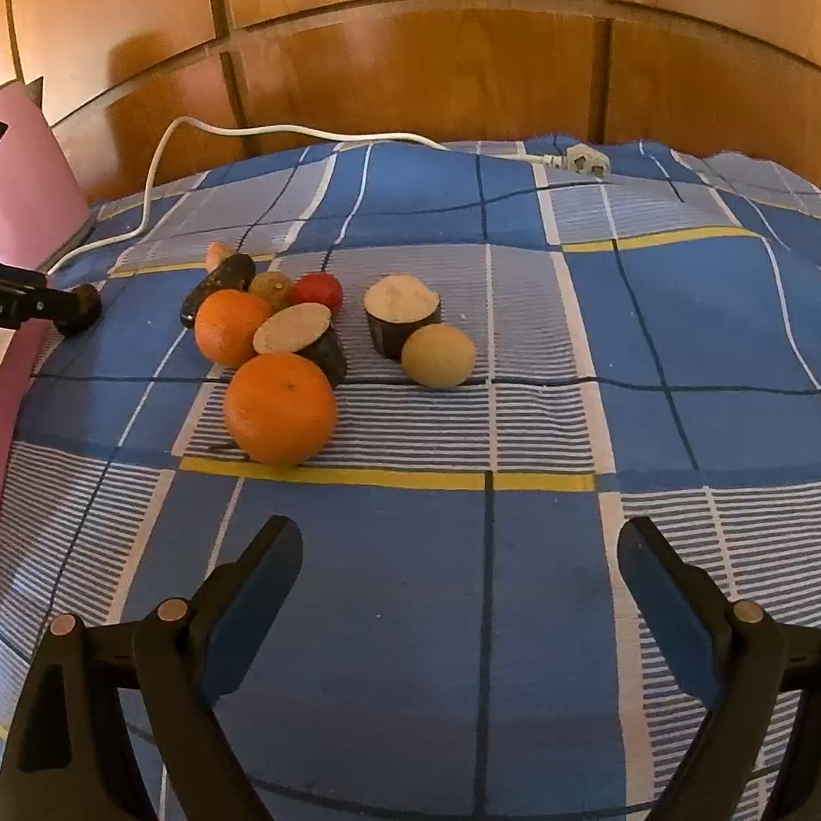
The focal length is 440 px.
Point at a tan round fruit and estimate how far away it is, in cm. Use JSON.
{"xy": [439, 355], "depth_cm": 16.4}
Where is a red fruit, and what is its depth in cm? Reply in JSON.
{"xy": [318, 290], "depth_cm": 19.4}
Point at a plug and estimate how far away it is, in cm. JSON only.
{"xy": [584, 160], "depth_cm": 29.0}
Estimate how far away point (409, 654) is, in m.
0.107
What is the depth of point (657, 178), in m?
0.318
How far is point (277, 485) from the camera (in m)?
0.146
